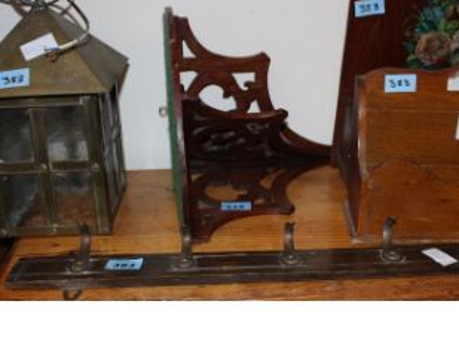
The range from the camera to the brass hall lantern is 863 millimeters.
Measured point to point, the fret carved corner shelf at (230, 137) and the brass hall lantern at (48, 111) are 247 millimeters apart.
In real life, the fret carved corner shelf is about 303 millimeters long.
